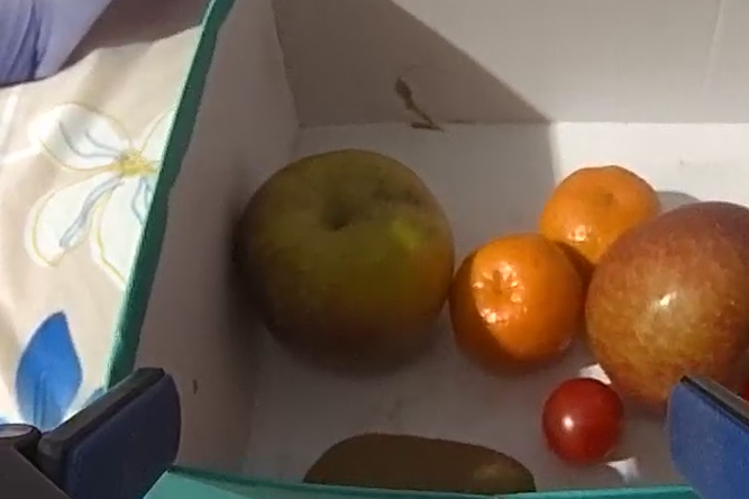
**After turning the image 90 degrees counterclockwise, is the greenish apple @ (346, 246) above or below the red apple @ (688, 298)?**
below

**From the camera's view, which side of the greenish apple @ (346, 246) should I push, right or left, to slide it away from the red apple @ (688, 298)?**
right

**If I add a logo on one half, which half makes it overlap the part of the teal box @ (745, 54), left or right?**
right

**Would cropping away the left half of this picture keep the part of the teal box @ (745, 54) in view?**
yes

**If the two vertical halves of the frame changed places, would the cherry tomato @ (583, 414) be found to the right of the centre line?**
no

